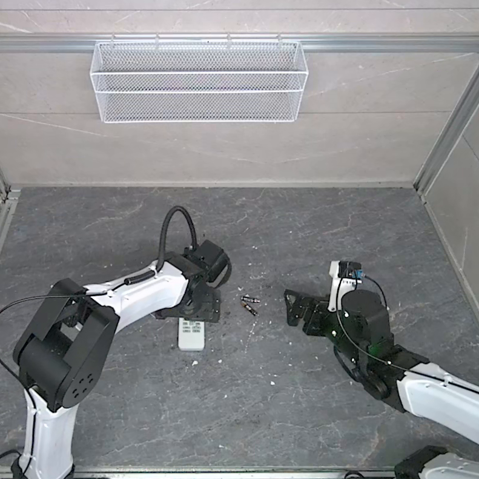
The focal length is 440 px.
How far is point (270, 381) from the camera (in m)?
0.885
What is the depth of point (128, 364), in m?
0.910
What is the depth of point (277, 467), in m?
0.794
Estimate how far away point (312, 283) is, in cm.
103.6
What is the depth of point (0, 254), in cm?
109.0
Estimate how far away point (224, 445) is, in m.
0.810
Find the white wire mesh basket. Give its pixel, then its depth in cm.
(161, 89), 89.6 cm
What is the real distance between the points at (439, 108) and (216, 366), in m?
0.821
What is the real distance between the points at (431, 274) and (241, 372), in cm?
53.0
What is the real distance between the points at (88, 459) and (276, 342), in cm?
43.1
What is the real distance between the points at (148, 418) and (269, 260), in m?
0.456
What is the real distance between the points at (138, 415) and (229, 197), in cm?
60.6
